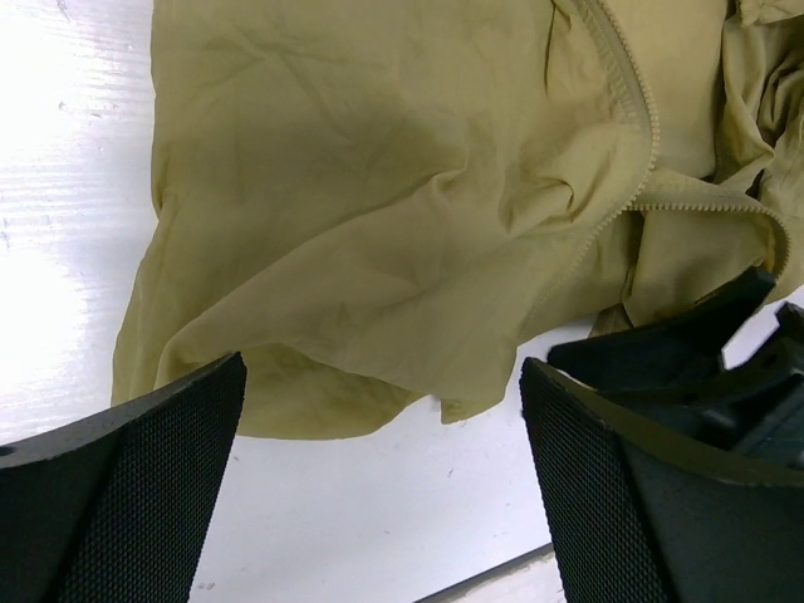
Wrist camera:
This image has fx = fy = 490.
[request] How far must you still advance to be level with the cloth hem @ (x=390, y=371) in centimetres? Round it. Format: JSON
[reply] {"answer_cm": 4}
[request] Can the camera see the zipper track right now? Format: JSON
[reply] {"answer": true}
